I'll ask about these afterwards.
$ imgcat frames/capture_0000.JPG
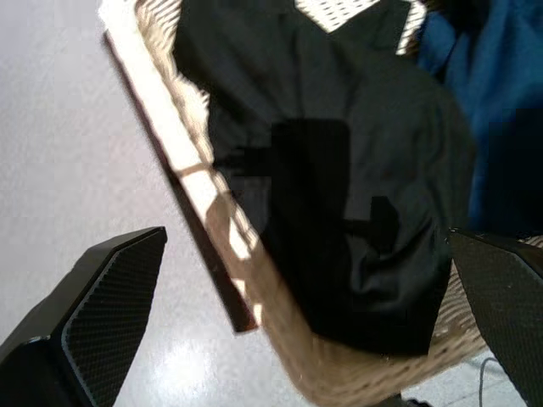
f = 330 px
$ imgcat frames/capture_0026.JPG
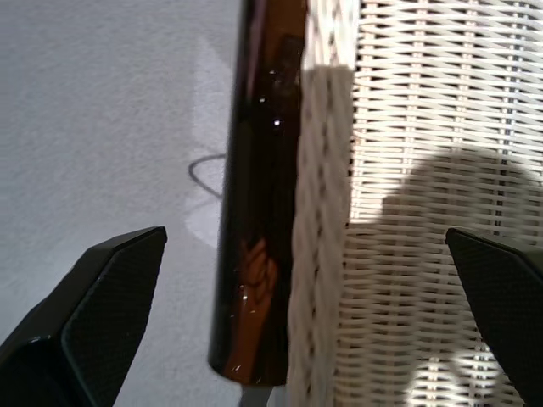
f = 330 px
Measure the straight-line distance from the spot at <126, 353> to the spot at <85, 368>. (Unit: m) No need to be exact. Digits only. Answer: 0.02
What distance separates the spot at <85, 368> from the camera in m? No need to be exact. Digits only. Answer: 0.07
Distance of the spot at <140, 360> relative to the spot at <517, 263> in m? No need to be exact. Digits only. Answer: 0.58
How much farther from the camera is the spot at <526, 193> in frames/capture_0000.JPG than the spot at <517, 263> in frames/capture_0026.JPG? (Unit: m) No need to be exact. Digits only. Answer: 0.15
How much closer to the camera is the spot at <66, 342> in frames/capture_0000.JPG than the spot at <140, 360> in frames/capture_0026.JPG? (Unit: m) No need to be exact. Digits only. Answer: 0.46
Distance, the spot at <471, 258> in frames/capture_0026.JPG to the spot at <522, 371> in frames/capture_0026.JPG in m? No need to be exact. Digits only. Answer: 0.03
